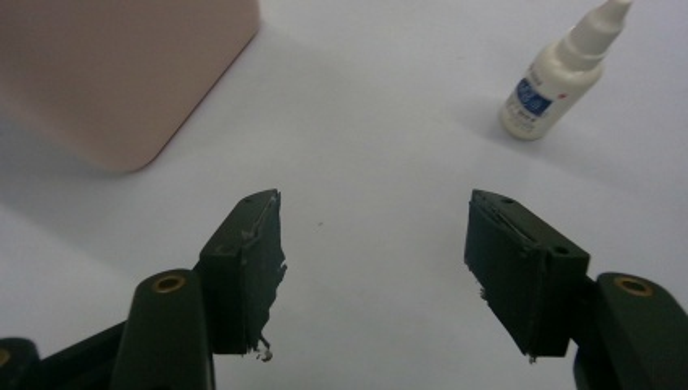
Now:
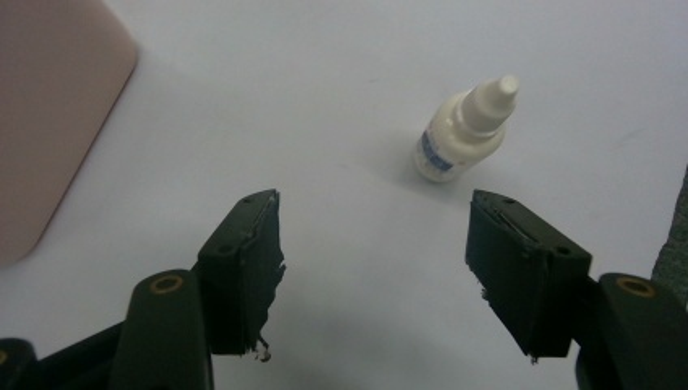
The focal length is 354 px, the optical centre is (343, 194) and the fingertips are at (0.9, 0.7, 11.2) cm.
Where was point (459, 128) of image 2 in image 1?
[567, 54]
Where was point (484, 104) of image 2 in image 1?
[598, 20]
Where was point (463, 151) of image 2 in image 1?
[567, 80]
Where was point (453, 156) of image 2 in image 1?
[555, 89]
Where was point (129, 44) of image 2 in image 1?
[256, 14]
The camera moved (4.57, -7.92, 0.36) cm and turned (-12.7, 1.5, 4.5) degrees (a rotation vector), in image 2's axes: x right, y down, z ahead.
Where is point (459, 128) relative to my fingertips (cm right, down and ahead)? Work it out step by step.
Same point in image 1: (567, 54)
Lens distortion: small
Corrected for the turn = (567, 54) rotated by (12.7, -1.5, -4.5) degrees = (566, -64)
Shift in y = -64 - 128 = -192 px
Pixels from centre = -64 - 194 = -258 px
Depth = (focal length * move down - pixels from centre * move ahead) / shift = (354 * (-7.92) - (-258) * 0.36) / (-192) = (-2803.68 - (-92.88)) / (-192) = -2710.8 / (-192) = 14.1 cm
Right of the camera = (x - centre x) * depth / focal length = (459 - 343) * 14.1 / 354 = 4.6 cm
Down from the camera = (y - centre y) * depth / focal length = (128 - 194) * 14.1 / 354 = -2.6 cm
Offset = (right, down, depth) - fingertips = (4.6, -2.6, 14.1) - (0.9, 0.7, 11.2) = (3.7, -3.3, 2.9) cm
Is that point where the fingertips would close? no
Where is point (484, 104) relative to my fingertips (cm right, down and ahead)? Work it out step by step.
Same point in image 1: (598, 20)
Lens distortion: small
Corrected for the turn = (598, 20) rotated by (12.7, -1.5, -4.5) degrees = (603, -110)
Shift in y = -110 - 104 = -214 px
Pixels from centre = -110 - 194 = -304 px
Depth = (focal length * move down - pixels from centre * move ahead) / shift = (354 * (-7.92) - (-304) * 0.36) / (-214) = (-2803.68 - (-109.44)) / (-214) = -2694.24 / (-214) = 12.6 cm
Right of the camera = (x - centre x) * depth / focal length = (484 - 343) * 12.6 / 354 = 5.0 cm
Down from the camera = (y - centre y) * depth / focal length = (104 - 194) * 12.6 / 354 = -3.2 cm
Offset = (right, down, depth) - fingertips = (5.0, -3.2, 12.6) - (0.9, 0.7, 11.2) = (4.1, -3.9, 1.4) cm
Is that point where the fingertips would close? no
